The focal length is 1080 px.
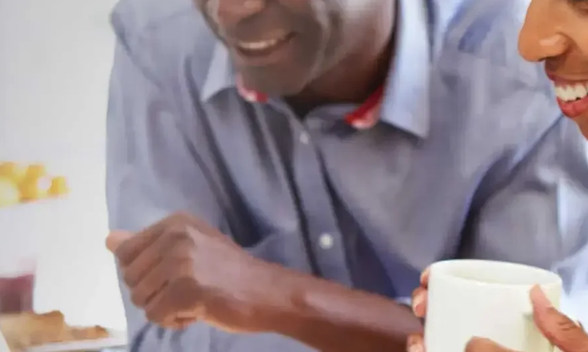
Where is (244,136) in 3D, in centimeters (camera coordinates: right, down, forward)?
(-6, -4, 123)

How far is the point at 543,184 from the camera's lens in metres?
1.23

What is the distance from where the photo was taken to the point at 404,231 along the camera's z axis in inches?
48.9

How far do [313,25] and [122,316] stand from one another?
1.27ft

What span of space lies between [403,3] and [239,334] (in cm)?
42

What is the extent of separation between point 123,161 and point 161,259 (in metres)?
0.12

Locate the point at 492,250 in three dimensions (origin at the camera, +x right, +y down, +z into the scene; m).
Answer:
(0.23, 0.08, 1.23)

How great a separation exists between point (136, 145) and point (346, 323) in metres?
0.31

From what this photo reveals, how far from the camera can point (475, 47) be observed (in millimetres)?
1235

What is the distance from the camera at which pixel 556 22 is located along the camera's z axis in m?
0.93

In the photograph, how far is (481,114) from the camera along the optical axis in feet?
4.03

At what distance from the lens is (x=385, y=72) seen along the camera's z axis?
123cm

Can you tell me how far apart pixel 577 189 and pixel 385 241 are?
227 millimetres

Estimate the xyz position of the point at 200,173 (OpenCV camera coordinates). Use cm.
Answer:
(-11, 0, 124)

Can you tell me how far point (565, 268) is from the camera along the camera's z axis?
123cm

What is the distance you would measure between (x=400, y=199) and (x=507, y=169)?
0.13m

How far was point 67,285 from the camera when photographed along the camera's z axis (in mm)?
1180

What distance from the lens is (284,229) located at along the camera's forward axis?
1242 mm
